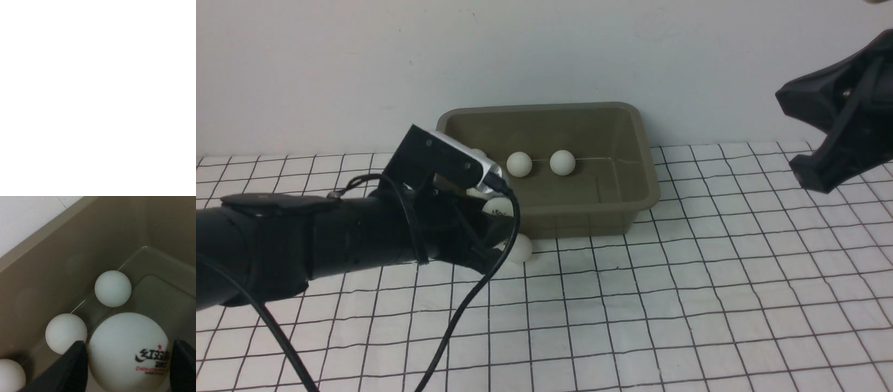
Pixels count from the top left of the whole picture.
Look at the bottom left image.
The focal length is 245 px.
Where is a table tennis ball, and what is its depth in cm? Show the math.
Position in the image: (128, 352)
Endpoints: (88, 352), (170, 352)
Span in the image = 170 − 88 = 82 px
Real span ≈ 3.7 cm
Distance = focal length × real span ÷ span in the image = 245 × 3.7 ÷ 82 = 11.1 cm
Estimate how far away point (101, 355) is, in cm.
10.7
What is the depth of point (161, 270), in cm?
31.4
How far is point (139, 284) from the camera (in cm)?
30.6
